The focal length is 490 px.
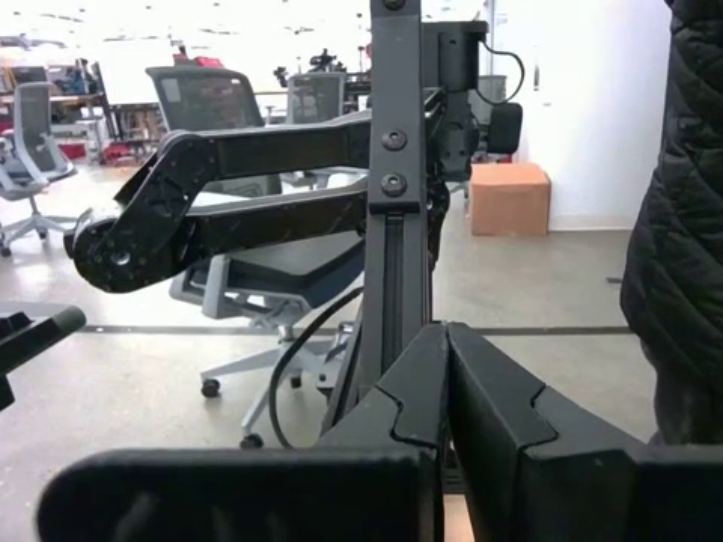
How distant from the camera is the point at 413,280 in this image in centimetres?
18.2

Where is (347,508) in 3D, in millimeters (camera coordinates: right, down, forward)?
(-1, 17, 35)

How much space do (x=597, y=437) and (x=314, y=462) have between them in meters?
0.04

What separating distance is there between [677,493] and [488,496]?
1.76 inches

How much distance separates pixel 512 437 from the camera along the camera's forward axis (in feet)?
0.20

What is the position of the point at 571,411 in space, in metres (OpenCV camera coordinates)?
(0.029, 0.019, 0.064)

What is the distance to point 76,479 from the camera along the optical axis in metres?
0.04

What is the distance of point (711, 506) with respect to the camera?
0.105 ft

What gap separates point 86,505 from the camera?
0.119ft

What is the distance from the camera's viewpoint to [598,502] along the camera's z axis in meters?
0.04

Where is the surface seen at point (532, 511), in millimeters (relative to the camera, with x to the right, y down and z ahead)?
(20, 28, 55)

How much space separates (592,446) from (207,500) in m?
0.04

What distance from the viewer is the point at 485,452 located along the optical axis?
0.07 metres

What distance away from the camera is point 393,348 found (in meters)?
0.18

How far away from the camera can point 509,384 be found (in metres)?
0.07
